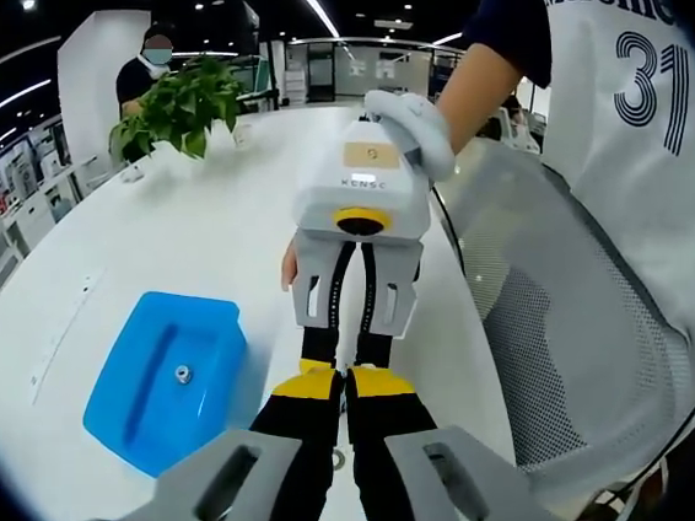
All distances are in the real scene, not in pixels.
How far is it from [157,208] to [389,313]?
1.867ft

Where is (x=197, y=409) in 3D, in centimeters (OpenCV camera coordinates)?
(-13.2, 13.4, 17.4)

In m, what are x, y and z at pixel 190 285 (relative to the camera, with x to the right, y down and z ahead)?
(-0.204, 0.034, 0.294)

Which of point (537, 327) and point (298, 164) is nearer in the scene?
point (537, 327)

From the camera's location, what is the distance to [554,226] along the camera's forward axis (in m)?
0.234

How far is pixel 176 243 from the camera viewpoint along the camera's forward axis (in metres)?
0.364

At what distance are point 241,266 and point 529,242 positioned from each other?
379 mm

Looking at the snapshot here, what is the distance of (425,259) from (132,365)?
37.3 centimetres

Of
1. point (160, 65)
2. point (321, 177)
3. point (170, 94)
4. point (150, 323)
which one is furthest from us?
point (160, 65)

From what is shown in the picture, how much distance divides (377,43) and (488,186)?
6.601 m

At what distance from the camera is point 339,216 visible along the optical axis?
0.401 ft

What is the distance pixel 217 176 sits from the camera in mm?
586

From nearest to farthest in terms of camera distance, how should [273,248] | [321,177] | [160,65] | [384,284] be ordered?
[321,177]
[384,284]
[273,248]
[160,65]

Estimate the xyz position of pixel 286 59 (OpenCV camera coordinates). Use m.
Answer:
(-1.485, -4.973, 4.892)

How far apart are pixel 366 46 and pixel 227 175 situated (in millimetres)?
6415

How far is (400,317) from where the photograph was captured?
0.162 metres

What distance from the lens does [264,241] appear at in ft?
1.211

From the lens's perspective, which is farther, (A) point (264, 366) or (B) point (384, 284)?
(A) point (264, 366)

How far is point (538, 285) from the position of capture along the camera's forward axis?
0.243m

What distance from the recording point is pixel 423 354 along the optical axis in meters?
0.233

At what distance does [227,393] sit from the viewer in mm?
185

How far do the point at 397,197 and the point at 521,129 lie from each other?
7.828ft
